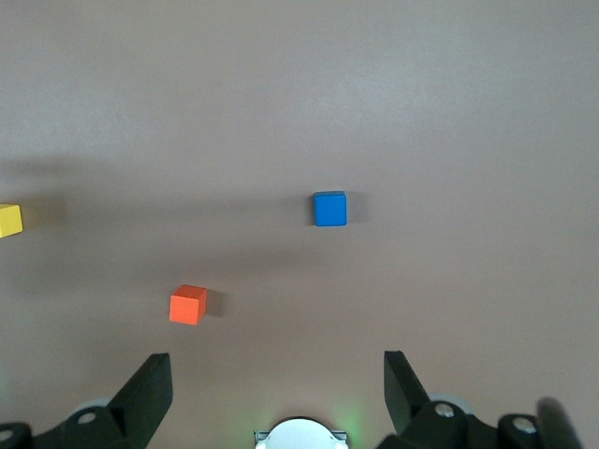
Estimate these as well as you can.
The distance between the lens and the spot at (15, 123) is 617mm.
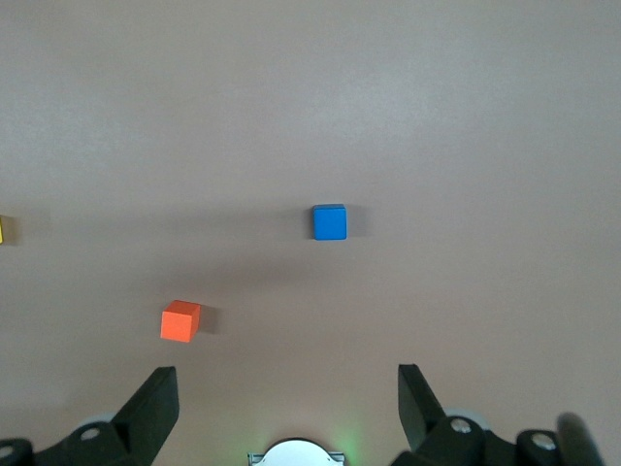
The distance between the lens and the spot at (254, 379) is 693mm.
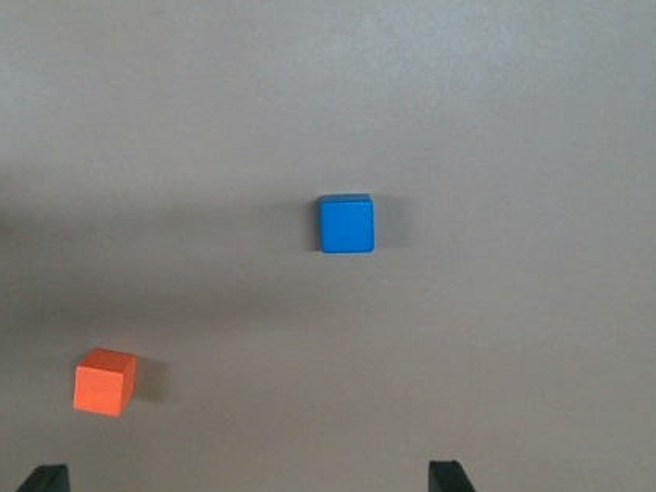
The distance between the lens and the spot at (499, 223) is 623mm.
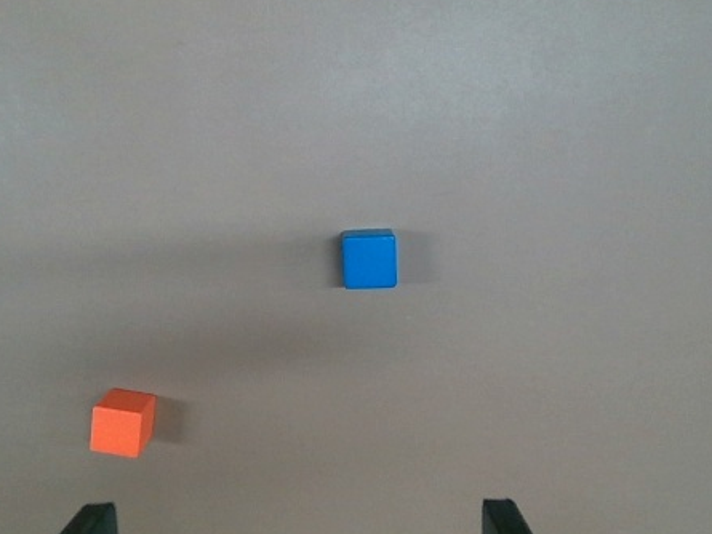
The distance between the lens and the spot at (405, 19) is 583mm.
